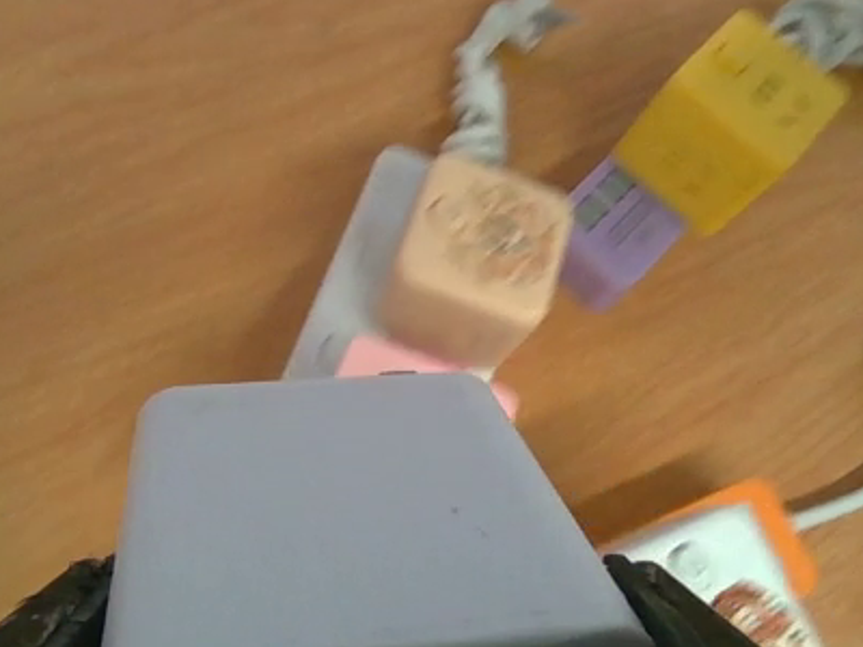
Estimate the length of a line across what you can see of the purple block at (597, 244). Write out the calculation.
True size: about 5.5 cm
Edge pixels: (563, 281), (646, 192)
Apparent size = sqrt((646 - 563)^2 + (281 - 192)^2) = 122 px
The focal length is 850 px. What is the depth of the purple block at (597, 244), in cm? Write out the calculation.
Depth = focal length * true size / apparent size = 850 * 5.5 / 122 = 38.3 cm
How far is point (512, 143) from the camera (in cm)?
42.3
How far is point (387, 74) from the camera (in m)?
0.43
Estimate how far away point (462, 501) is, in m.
0.09
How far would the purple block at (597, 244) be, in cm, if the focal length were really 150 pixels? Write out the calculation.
Depth = focal length * true size / apparent size = 150 * 5.5 / 122 = 6.8 cm
